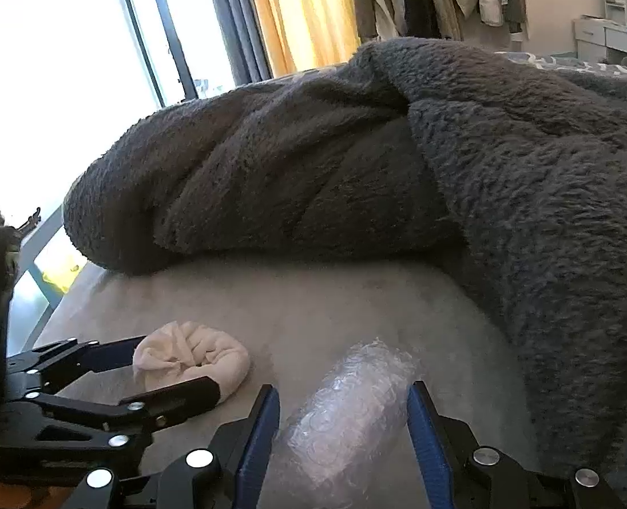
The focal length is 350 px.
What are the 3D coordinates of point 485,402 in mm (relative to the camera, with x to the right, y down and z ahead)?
(88, 75, 153)

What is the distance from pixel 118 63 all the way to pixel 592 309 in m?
2.302

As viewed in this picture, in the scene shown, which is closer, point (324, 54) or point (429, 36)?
point (429, 36)

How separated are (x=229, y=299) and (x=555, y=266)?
223mm

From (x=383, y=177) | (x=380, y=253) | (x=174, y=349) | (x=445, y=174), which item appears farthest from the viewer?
(x=380, y=253)

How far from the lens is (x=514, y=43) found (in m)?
1.355

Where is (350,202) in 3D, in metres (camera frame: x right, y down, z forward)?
(0.024, -0.034, 0.227)

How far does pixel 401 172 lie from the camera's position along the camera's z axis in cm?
21.2

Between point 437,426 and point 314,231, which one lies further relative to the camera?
point 314,231

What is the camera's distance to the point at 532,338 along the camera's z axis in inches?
4.14

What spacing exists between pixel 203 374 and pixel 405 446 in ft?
0.379

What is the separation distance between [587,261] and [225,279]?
255 millimetres

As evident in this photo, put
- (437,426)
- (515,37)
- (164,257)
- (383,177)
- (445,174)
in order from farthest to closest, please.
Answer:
(515,37) → (164,257) → (383,177) → (445,174) → (437,426)

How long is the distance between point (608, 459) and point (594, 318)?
0.045 m

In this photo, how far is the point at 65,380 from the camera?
0.168 metres

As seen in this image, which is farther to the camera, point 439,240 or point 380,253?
point 380,253

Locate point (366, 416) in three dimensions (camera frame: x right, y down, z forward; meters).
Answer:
(0.018, 0.056, 0.111)

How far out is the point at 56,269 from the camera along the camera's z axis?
1.043 m

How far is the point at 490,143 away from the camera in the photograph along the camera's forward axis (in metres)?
0.137

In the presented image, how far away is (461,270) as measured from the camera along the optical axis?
21.2 centimetres

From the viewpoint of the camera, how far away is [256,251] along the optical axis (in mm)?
305

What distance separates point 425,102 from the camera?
0.570ft

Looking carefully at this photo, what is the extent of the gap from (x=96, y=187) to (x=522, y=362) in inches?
12.65
